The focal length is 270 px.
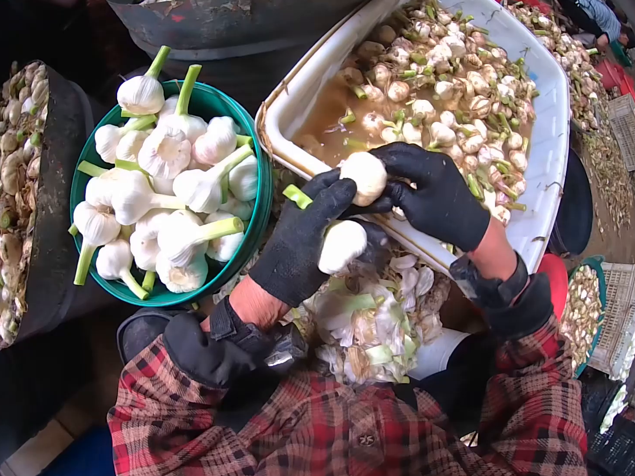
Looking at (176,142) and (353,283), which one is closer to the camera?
(176,142)

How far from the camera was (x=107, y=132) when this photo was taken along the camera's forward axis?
0.263 metres

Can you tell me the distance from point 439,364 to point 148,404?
1.565 feet

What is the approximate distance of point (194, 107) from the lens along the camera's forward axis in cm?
31.2

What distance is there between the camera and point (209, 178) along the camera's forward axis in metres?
0.260

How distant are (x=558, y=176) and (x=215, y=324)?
618 mm

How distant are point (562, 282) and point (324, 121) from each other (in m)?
0.755

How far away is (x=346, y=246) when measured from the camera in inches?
8.70

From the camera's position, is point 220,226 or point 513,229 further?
point 513,229

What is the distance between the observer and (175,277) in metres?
0.301

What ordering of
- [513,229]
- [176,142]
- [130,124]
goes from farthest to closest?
1. [513,229]
2. [130,124]
3. [176,142]

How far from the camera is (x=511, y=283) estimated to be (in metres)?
0.204

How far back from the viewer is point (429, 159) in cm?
21.2

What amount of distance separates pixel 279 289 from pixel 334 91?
0.374 m

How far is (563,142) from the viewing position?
366 mm

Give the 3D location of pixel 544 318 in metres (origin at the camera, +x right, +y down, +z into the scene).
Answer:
(0.240, 0.083, 0.195)

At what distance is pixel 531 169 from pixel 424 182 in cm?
45.6

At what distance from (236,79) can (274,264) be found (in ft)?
1.527

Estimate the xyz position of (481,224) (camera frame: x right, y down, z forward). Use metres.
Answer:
(0.150, -0.013, 0.212)

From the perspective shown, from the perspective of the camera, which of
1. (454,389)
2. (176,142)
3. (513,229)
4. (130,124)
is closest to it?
(176,142)

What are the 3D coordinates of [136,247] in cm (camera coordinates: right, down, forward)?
(-23.6, 1.2, 29.1)

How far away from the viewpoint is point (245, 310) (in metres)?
0.217
